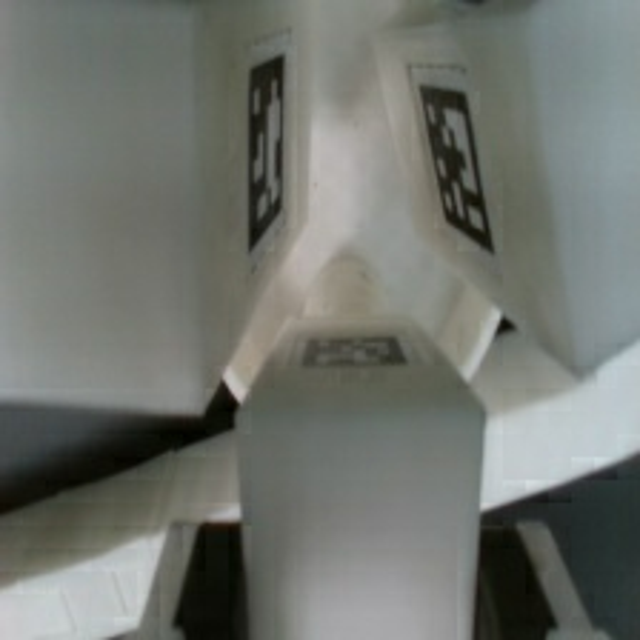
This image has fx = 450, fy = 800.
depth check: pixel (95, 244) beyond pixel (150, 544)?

No

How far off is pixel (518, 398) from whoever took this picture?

14.8 cm

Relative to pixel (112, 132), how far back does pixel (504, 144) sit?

2.0 cm

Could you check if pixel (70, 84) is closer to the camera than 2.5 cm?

No

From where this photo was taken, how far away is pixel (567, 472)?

15.1 cm

